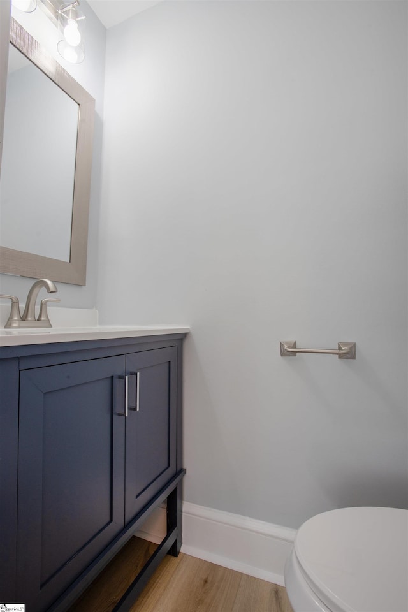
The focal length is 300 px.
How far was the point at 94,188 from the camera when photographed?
60.9 inches

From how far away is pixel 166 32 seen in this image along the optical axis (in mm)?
1474

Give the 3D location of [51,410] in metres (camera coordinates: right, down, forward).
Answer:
(-0.34, 0.23, 0.67)

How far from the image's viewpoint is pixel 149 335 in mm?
1013

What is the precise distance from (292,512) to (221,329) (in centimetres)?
73

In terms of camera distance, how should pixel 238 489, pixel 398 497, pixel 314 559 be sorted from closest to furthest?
pixel 314 559
pixel 398 497
pixel 238 489

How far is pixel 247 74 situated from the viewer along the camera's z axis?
1288mm

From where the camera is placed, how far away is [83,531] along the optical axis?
0.75 meters

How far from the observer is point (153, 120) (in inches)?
57.7

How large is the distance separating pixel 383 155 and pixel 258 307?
697 mm

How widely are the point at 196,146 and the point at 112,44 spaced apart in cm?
84

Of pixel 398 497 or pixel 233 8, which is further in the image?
pixel 233 8

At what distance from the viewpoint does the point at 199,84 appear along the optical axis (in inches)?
54.3

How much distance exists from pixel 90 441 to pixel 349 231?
3.54 ft

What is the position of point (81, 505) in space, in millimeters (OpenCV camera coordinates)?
(-300, 491, 745)

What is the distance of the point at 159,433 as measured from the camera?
1124mm

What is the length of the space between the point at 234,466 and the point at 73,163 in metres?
1.49

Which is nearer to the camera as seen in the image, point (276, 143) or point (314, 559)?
point (314, 559)

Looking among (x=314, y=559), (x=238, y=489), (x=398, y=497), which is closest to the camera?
(x=314, y=559)

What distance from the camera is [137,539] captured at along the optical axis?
132cm

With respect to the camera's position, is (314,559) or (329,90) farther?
(329,90)

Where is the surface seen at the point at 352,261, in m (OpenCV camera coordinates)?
(0.54, -0.16, 1.09)

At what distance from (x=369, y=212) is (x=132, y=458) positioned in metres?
1.16
